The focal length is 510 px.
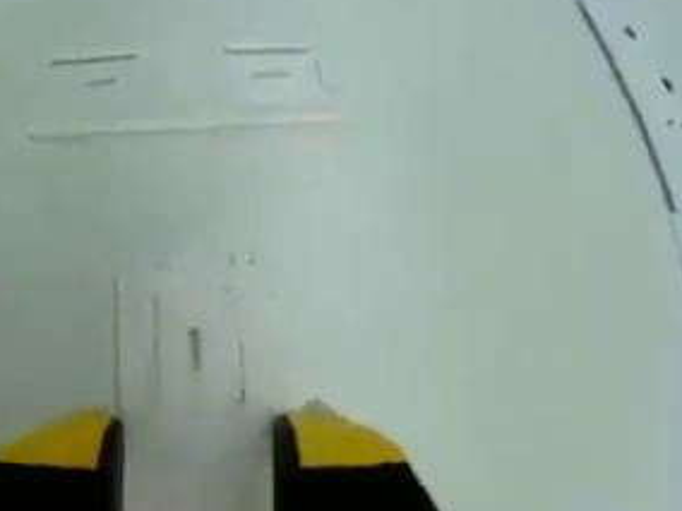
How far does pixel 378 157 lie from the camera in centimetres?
16.9

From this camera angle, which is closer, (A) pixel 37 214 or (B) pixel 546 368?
(A) pixel 37 214

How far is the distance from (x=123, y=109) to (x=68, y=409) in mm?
98

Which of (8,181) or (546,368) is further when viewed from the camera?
(546,368)

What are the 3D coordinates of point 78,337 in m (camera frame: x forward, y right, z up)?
(0.127, -0.071, -0.025)

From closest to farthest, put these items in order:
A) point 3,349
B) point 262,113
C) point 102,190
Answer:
point 3,349, point 102,190, point 262,113

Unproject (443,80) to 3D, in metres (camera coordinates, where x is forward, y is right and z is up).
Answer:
(0.188, 0.042, 0.065)

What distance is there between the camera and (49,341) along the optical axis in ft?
0.409

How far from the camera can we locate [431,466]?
142mm

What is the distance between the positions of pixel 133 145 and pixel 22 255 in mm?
50

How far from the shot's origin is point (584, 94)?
0.683 ft

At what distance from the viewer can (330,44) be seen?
180 millimetres

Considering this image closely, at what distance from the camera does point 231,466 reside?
0.421ft

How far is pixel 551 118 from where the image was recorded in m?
0.197

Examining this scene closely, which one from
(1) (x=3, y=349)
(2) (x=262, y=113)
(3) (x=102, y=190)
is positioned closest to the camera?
(1) (x=3, y=349)

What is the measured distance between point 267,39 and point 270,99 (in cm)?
2.8

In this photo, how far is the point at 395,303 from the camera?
0.155 m

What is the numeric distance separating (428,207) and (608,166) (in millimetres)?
96

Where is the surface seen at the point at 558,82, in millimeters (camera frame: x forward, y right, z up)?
(206, 102, 71)

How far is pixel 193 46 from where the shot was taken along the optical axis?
0.165 metres

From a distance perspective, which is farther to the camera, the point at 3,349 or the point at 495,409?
the point at 495,409

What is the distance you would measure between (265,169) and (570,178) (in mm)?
122

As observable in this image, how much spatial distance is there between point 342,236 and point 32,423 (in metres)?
0.106
